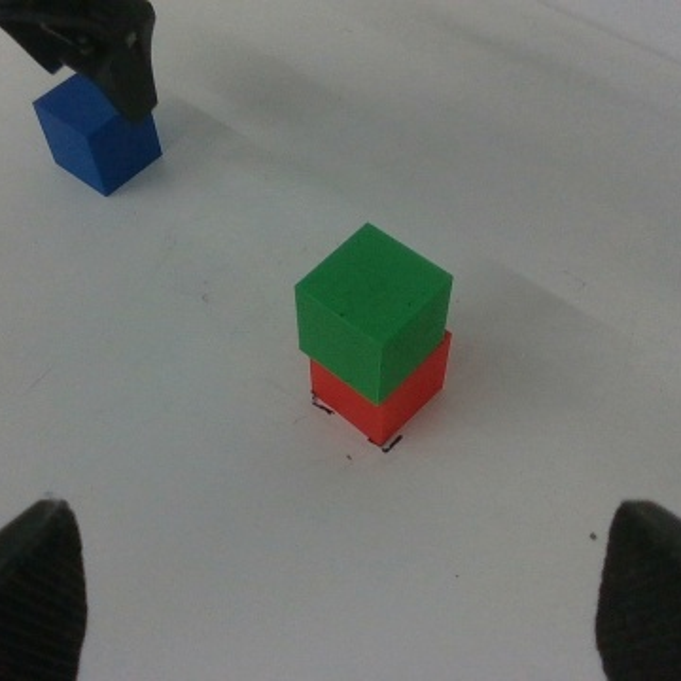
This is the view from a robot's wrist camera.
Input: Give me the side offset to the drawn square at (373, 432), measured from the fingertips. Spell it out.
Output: Three centimetres right.
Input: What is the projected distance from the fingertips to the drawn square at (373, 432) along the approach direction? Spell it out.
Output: Twenty-nine centimetres.
